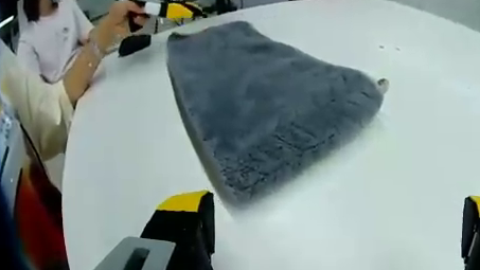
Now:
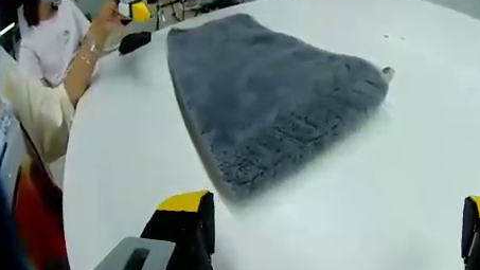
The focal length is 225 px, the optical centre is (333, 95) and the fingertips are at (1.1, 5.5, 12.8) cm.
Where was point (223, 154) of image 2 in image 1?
[225, 160]
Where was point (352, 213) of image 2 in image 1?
[347, 218]
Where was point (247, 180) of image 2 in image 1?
[248, 185]
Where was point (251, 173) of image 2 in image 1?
[252, 178]
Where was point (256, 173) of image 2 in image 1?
[257, 178]
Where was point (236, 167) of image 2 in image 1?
[238, 173]
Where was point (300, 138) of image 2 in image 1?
[298, 146]
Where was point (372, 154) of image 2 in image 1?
[366, 162]
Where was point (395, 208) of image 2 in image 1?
[389, 214]
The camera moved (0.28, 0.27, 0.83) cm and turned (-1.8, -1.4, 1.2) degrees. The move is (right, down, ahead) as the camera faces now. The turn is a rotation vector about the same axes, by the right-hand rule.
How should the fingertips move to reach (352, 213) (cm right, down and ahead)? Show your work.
Match in image 1: (347, 218)
Lens distortion: too large to triangulate
Depth by eye: about 14.6 cm
Right of the camera: about 1.4 cm
Down from the camera: about 8.5 cm
Offset = (right, down, depth) - fingertips = (1.4, 8.5, 14.6) - (1.1, 5.5, 12.8) = (0.3, 3.0, 1.8) cm
Would the fingertips close on that exact spot? no
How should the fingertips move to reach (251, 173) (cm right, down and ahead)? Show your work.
Match in image 1: (252, 178)
Lens distortion: too large to triangulate
Depth by eye: about 14.4 cm
Right of the camera: about -5.8 cm
Down from the camera: about 5.5 cm
Offset = (right, down, depth) - fingertips = (-5.8, 5.5, 14.4) - (1.1, 5.5, 12.8) = (-6.9, 0.0, 1.6) cm
Would the fingertips close on that exact spot? no
